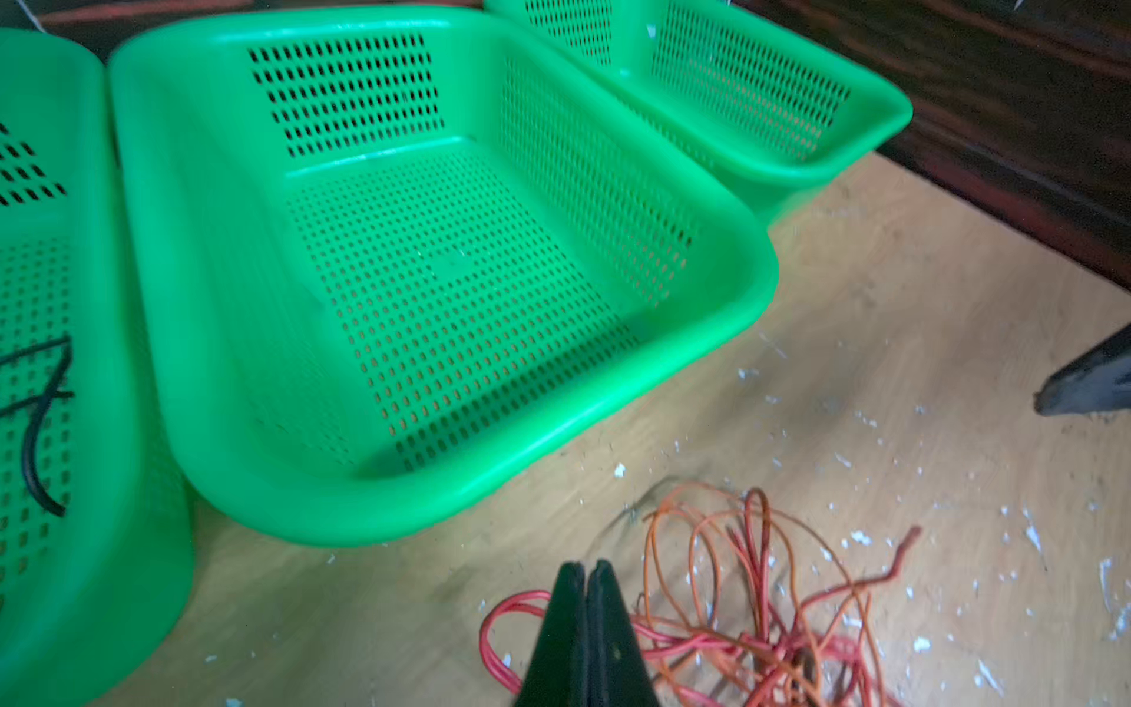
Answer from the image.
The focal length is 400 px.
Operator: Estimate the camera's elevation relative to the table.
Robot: The camera is at 22.2 centimeters.
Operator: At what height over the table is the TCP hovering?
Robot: The drop is 11.7 centimeters.
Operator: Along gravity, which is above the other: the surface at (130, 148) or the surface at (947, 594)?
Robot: The surface at (130, 148) is higher.
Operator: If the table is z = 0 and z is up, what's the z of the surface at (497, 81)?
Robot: Its height is 6.3 centimeters.
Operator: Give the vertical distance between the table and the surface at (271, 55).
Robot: It's 8.0 centimeters up.
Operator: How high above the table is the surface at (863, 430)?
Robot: It's 0.0 centimeters up.
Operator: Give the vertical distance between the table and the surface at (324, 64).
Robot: Its height is 7.3 centimeters.
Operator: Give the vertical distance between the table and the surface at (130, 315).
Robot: It's 9.6 centimeters up.
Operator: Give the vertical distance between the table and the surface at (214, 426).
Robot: Its height is 9.6 centimeters.
